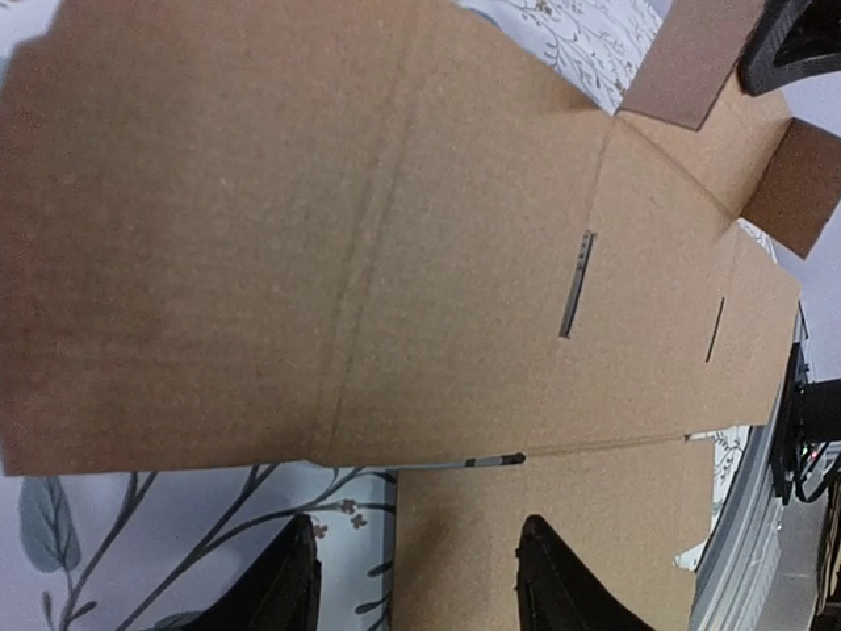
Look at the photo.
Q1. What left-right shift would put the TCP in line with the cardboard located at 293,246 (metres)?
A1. 0.023 metres left, more or less.

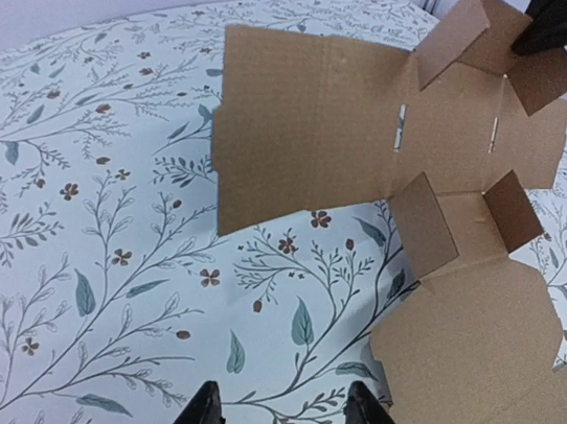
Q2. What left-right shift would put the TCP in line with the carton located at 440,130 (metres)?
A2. 0.105 metres right, more or less.

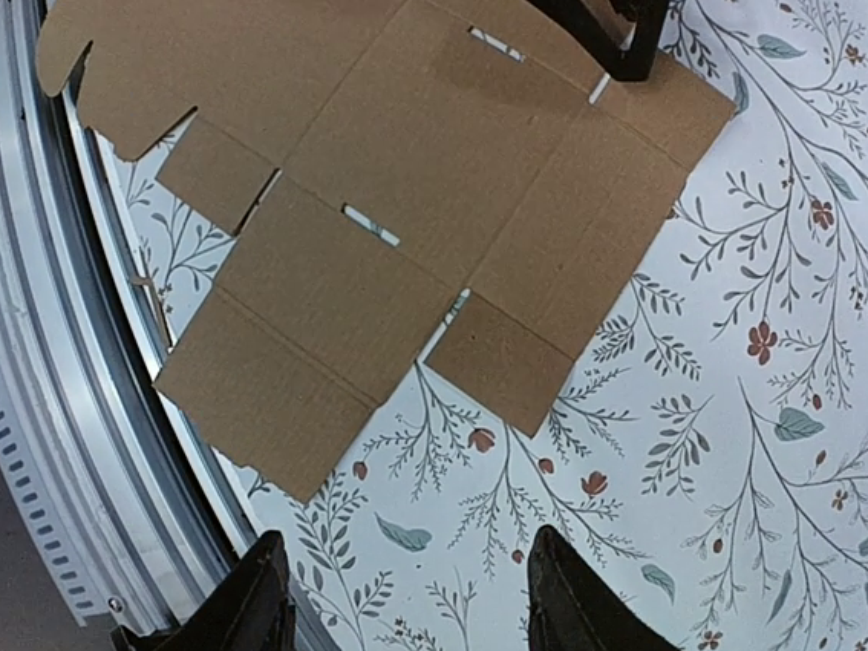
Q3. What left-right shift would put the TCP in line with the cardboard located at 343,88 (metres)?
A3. 0.028 metres left, more or less.

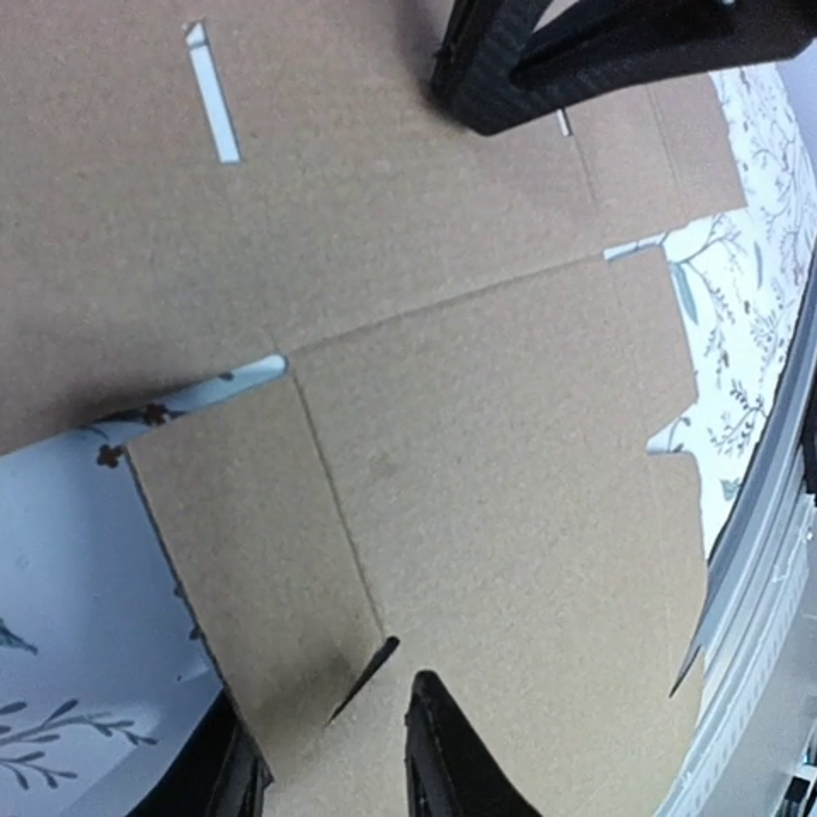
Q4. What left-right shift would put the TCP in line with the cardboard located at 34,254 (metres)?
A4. 0.046 metres left, more or less.

